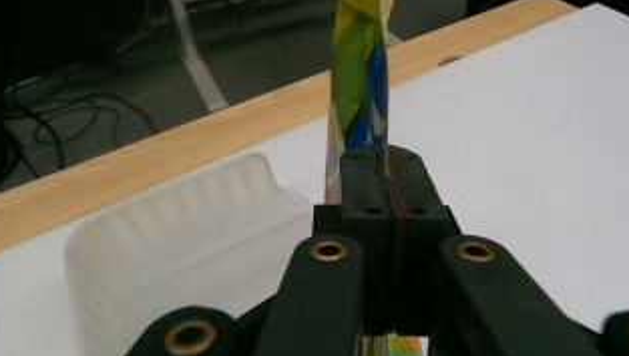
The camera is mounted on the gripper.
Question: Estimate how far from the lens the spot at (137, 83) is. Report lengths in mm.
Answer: The spot at (137, 83) sits about 1622 mm away.

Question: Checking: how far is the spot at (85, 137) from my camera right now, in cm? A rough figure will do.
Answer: 144 cm or so.

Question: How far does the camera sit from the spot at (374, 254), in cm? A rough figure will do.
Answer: Roughly 8 cm from the viewpoint.

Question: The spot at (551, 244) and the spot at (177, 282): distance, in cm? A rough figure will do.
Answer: Roughly 27 cm.

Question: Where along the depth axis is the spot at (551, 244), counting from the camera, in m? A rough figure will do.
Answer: About 0.33 m from the camera.

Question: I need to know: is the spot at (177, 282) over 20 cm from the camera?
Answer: yep

